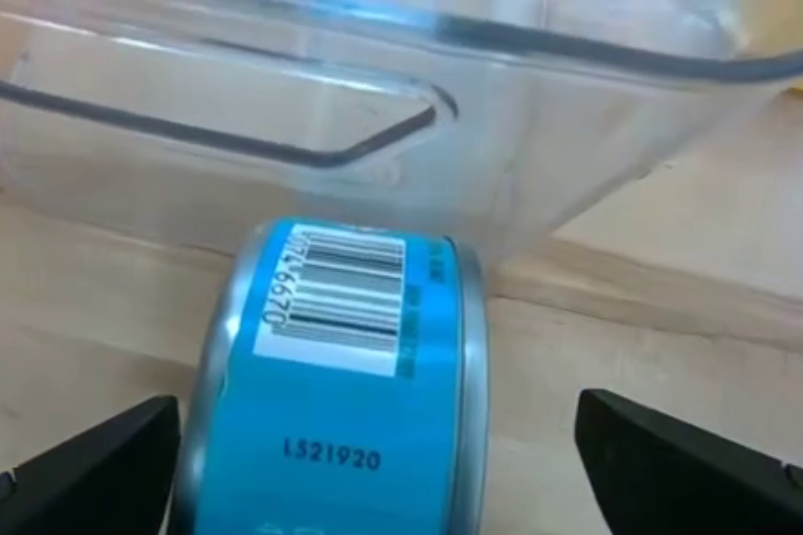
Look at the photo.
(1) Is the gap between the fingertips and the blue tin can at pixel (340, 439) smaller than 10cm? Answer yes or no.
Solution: yes
